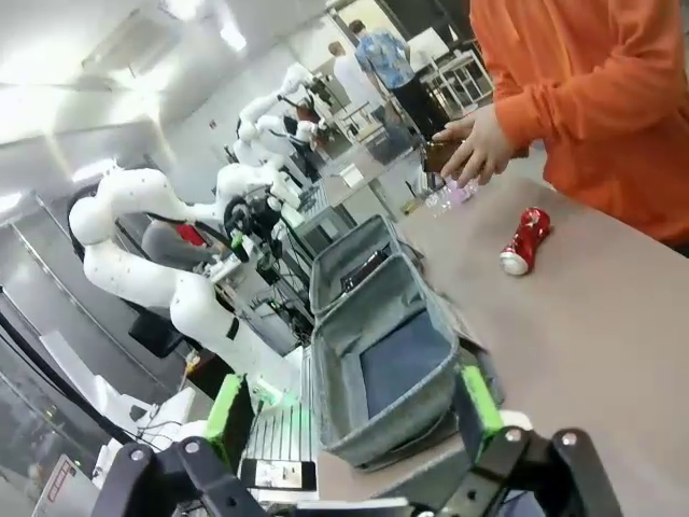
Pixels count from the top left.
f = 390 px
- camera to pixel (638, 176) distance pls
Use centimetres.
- 50.6 cm or so.
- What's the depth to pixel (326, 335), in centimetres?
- Close to 68.1 cm.
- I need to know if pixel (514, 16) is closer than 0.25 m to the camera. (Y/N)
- N
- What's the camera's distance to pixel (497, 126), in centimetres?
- Pixel (497, 126) sits about 53.0 cm away.
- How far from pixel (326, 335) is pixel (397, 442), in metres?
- That's roughly 0.282 m.
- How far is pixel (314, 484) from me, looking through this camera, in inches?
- The depth is 26.5 in.
